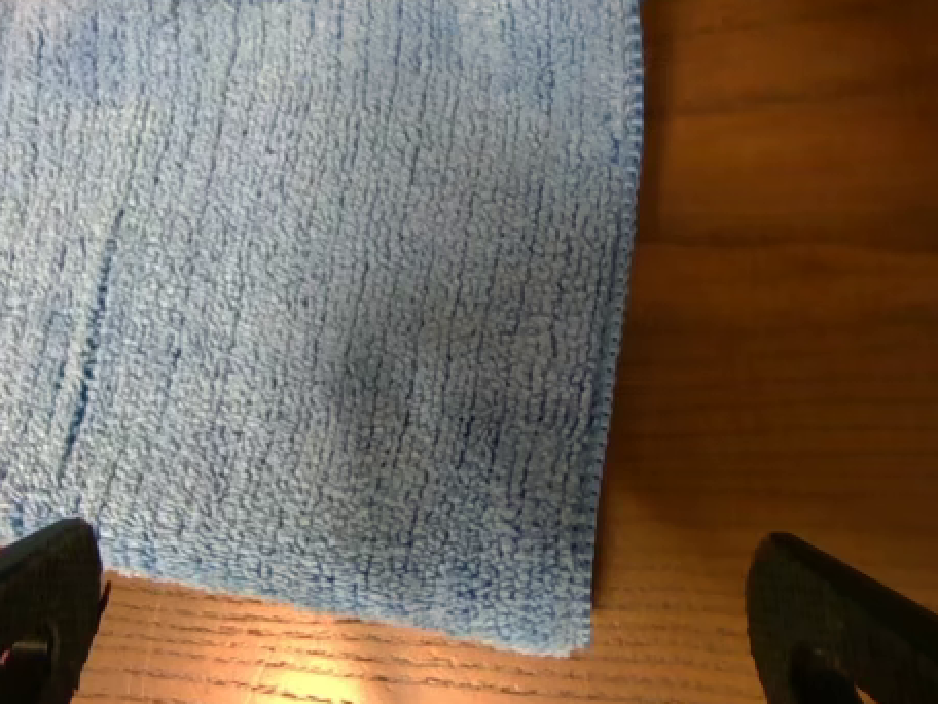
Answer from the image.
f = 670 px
distance camera to the cloth at (x=200, y=215) = 6.7 in
the cloth at (x=200, y=215) left/right of gripper = left
vertical aim offset for the cloth at (x=200, y=215), gripper frame = up: 1.1 in
